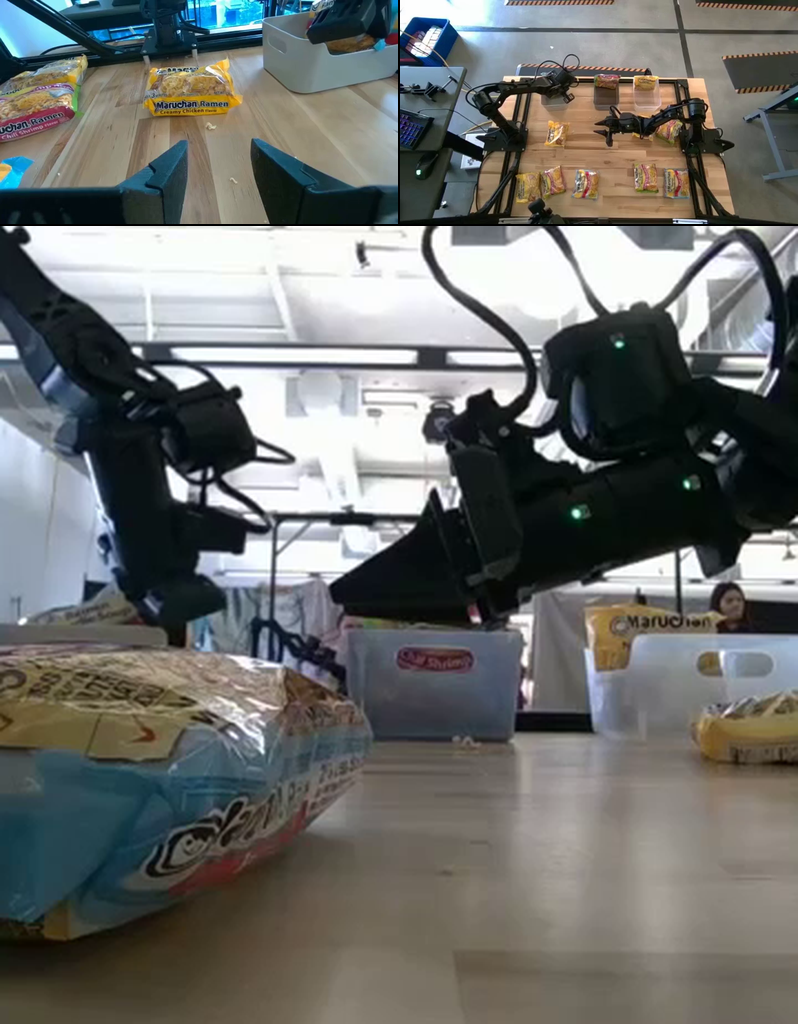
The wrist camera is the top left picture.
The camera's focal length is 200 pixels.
Q1. Looking at this frame, should the TCP go left to align with the Creamy Chicken packet at column 193, row 93? Write 1 for yes and 0 for no.
A1. 1

Q2. How far in front of the end effector tip, along its axis, is the Creamy Chicken packet at column 193, row 93, in centimeters?
A2. 15.9 cm along the approach axis.

